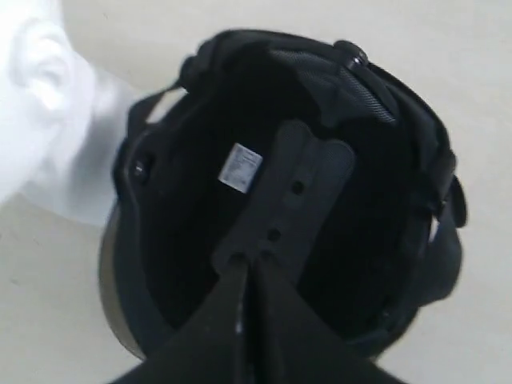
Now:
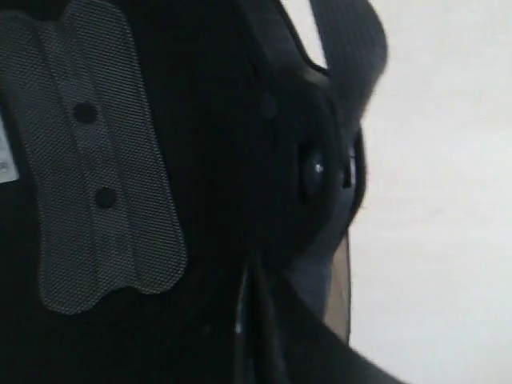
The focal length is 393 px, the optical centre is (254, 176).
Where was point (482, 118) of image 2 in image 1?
out of view
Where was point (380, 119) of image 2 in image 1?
[479, 241]
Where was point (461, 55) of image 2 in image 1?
out of view
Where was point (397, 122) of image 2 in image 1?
[492, 246]
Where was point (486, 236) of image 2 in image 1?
out of view
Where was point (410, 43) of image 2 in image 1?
out of view
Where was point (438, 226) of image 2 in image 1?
[505, 333]
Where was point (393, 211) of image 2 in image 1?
[472, 311]
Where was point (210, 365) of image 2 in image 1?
on the gripper
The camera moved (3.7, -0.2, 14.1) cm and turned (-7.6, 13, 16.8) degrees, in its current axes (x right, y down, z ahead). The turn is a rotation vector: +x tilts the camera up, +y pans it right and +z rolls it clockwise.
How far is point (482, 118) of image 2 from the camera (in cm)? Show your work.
In image 1: out of view, so can't triangulate
Depth ≈ 29.2 cm
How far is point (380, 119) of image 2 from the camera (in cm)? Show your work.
In image 1: (479, 241)
Lens distortion: small
With the camera's turn undone = (479, 241) rotated by (7.6, -13, -16.8) degrees = (374, 136)
Shift in y = 136 - 119 = 17 px
Pixels from centre = 136 - 176 = -40 px
Depth = (focal length · move down - pixels from centre · move ahead) / shift = (393 · (-0.2) - (-40) · 14.1) / 17 = (-78.6 - (-564)) / 17 = 485.4 / 17 = 28.6 cm
